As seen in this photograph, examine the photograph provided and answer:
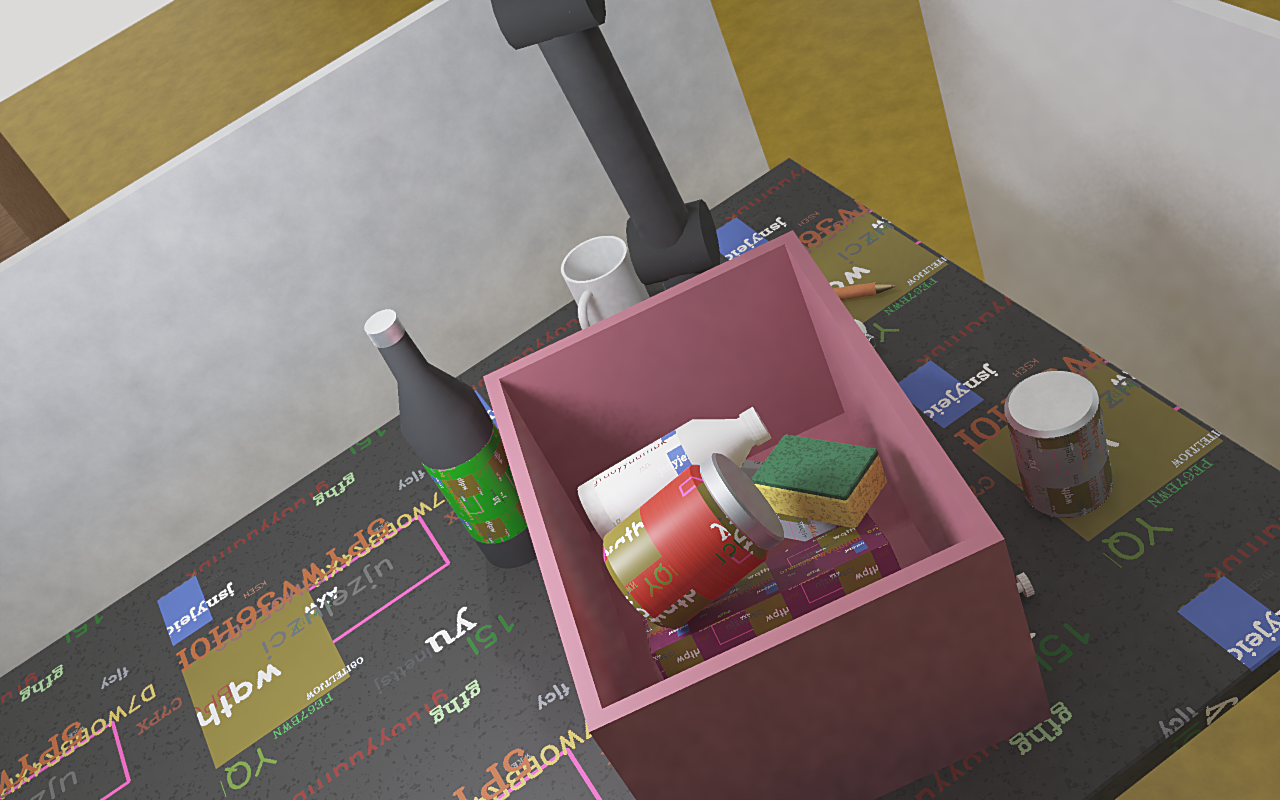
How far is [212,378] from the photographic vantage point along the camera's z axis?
5.094 feet

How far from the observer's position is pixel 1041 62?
1.507m

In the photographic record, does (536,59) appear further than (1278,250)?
Yes

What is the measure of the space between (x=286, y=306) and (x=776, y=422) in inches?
23.40

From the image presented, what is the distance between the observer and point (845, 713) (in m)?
0.967

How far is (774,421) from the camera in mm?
1314

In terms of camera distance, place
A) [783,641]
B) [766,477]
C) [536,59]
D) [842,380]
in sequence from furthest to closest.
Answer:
[536,59]
[842,380]
[766,477]
[783,641]

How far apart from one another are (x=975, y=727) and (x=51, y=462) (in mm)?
1036

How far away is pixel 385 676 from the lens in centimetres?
130.4

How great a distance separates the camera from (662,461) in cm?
110.9

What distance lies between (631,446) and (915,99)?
2.025m

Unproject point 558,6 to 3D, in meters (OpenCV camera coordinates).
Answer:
(-0.066, -0.317, 1.106)

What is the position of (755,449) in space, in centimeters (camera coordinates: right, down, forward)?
(11.2, 4.8, 133.0)

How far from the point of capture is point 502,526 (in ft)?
4.278

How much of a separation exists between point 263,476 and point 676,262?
2.009 feet

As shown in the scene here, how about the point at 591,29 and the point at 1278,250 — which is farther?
the point at 1278,250

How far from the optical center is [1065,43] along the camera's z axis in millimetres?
1447

